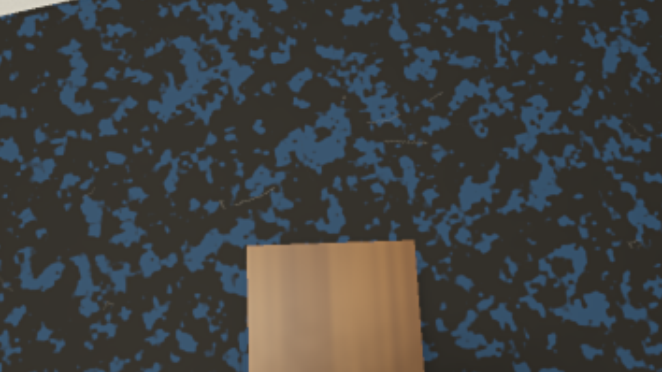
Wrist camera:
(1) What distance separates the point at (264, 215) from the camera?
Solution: 18.2 centimeters
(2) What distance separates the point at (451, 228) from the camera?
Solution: 18.4 centimeters
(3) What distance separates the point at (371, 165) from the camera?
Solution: 18.7 centimeters
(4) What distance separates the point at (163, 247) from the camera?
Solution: 17.9 centimeters
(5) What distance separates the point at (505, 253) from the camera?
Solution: 18.3 centimeters
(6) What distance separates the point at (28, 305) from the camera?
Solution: 17.3 centimeters
